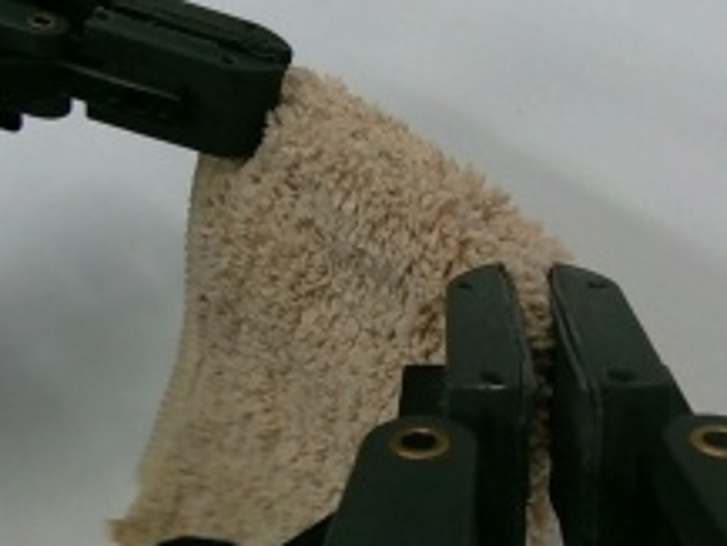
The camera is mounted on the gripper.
Let me check the distance from the surface at (x=159, y=202) to the surface at (x=162, y=98).
(1) 412 millimetres
(2) 656 millimetres
(3) 258 millimetres
(4) 162 millimetres
4

Compare the depth of the surface at (x=159, y=202) and the surface at (x=705, y=279). Which is farther?
(1) the surface at (x=705, y=279)
(2) the surface at (x=159, y=202)
2

Find the distance between the surface at (x=323, y=262) and the camera.
(1) 95 millimetres
(2) 60 millimetres
(3) 38 millimetres
(4) 151 millimetres
4

between the surface at (x=162, y=98) and the surface at (x=494, y=35) which is further from camera
(1) the surface at (x=162, y=98)
(2) the surface at (x=494, y=35)
2

The surface at (x=557, y=31) vs the surface at (x=202, y=524), which is nearer the lens?
(1) the surface at (x=557, y=31)
(2) the surface at (x=202, y=524)
2

How far is the surface at (x=557, y=31) from the surface at (x=705, y=279)?
(1) 225 millimetres
(2) 140 millimetres
2

Estimate the real-world distance between the surface at (x=323, y=262) and the surface at (x=494, y=35).
(1) 98 millimetres
(2) 196 millimetres
2

